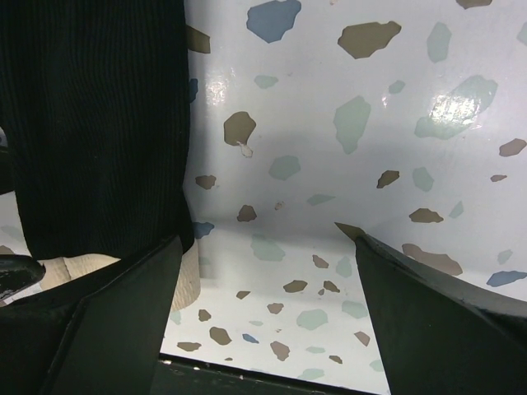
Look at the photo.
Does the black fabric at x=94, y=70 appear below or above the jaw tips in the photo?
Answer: above
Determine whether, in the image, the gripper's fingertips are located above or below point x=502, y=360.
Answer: above
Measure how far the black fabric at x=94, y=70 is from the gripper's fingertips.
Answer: 9.5cm
